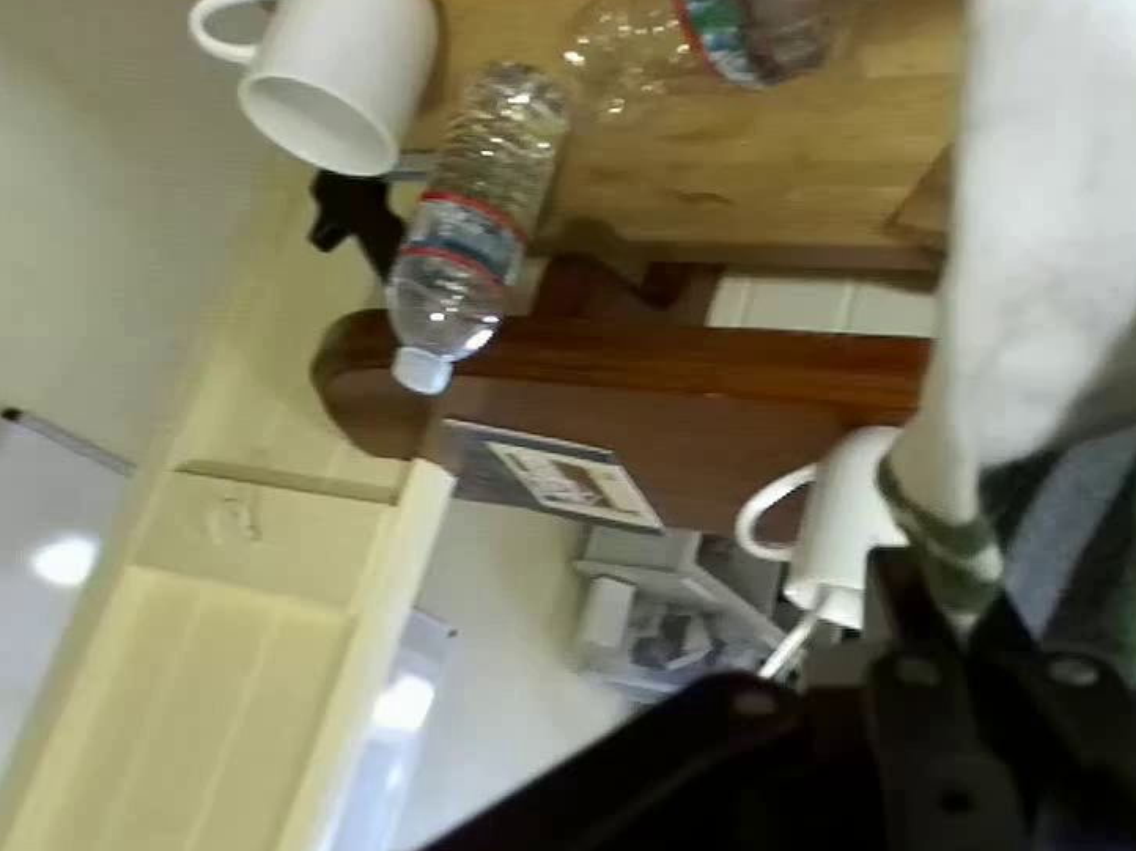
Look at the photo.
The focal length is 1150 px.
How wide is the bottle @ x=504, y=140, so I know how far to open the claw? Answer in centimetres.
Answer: 6.1
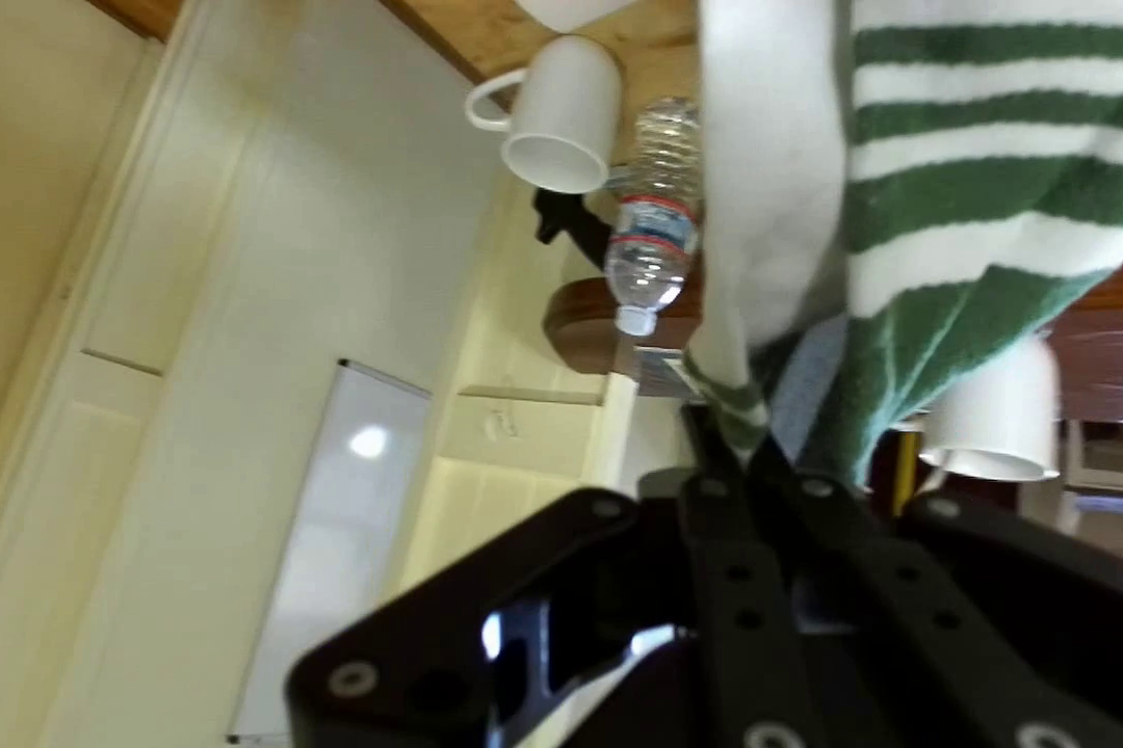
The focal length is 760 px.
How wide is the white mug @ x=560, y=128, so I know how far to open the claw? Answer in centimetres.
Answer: 10.8
